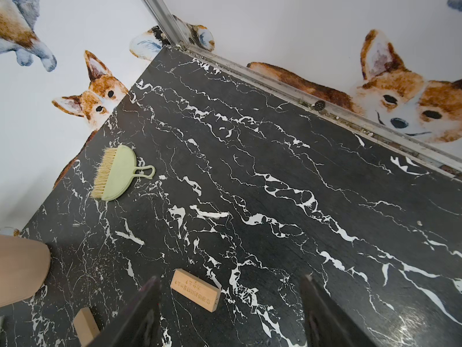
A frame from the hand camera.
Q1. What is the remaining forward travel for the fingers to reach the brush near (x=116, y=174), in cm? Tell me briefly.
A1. Approximately 31.1 cm.

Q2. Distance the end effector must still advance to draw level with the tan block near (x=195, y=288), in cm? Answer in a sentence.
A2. I'd say 11.7 cm.

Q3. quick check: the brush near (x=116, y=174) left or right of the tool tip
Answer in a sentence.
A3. The answer is left.

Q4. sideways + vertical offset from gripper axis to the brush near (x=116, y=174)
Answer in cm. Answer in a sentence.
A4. It's 25.3 cm left and 9.6 cm down in the gripper's frame.

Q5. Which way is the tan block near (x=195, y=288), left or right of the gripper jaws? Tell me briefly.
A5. Confirmed: left.

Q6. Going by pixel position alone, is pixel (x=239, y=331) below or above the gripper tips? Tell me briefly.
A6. Pixel (x=239, y=331) appears below the gripper tips in the picture.

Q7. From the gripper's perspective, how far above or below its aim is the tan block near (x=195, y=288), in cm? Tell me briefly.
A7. Roughly 16.9 cm down.

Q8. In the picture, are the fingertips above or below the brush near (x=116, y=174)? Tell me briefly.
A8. The fingertips appear below the brush near (x=116, y=174) in the picture.

